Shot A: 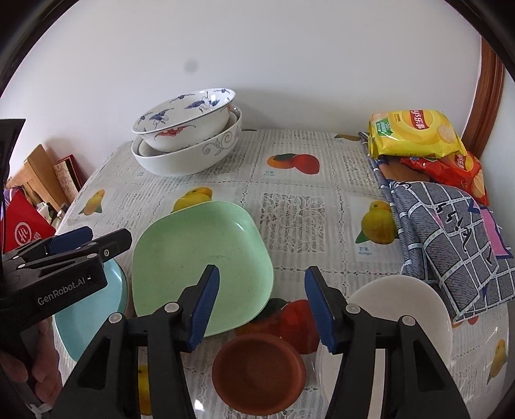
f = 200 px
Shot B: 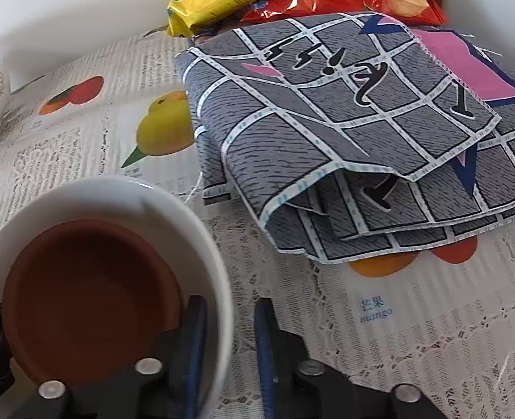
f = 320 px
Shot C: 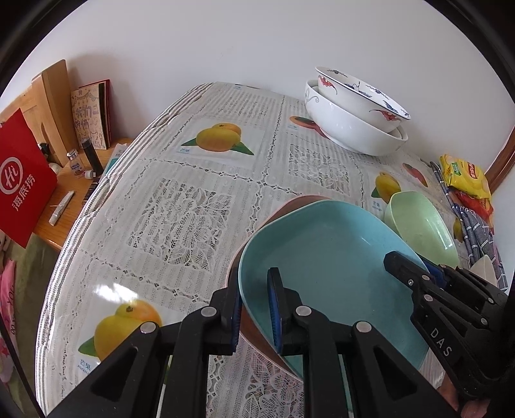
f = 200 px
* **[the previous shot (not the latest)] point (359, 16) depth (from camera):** 199 mm
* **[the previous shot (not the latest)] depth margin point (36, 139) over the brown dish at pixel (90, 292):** 140 mm
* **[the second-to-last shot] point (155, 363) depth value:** 73 mm
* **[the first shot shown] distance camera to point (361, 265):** 194 mm
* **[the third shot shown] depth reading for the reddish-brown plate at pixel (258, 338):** 102 mm
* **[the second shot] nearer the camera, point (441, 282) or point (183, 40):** point (441, 282)
